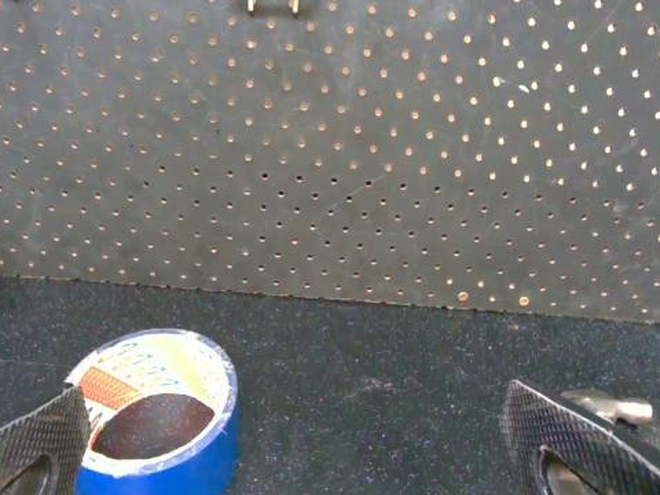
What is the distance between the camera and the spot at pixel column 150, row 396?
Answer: Approx. 27.4 cm
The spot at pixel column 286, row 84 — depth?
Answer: Approx. 30.6 cm
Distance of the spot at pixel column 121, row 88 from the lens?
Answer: Approx. 30.5 cm
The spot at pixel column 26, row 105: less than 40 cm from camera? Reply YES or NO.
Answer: YES
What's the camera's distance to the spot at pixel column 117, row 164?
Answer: Approx. 32.7 cm
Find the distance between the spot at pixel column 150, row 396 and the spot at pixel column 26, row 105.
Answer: Approx. 22.6 cm
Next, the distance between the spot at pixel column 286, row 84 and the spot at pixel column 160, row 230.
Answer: Approx. 15.1 cm
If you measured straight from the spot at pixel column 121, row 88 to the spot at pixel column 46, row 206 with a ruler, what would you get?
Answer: Approx. 11.8 cm
